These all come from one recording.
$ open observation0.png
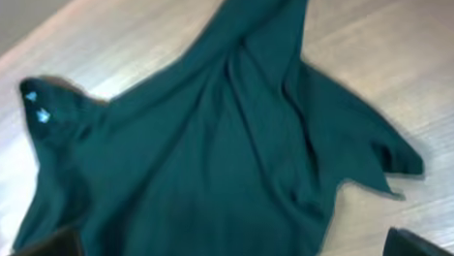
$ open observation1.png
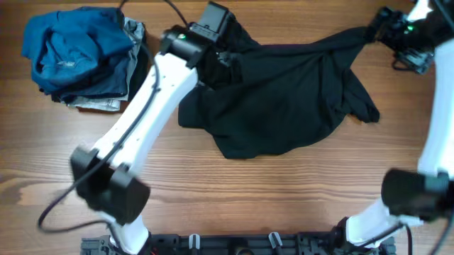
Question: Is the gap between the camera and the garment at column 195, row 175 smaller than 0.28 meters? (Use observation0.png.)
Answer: nope

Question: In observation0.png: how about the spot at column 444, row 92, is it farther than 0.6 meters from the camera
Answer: nope

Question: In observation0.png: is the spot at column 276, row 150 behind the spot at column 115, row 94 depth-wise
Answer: nope

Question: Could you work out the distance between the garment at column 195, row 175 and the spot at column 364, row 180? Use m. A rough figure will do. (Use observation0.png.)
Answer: 0.21

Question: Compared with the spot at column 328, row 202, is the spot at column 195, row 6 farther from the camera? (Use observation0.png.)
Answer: yep

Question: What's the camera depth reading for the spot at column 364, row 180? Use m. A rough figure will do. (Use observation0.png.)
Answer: 0.34

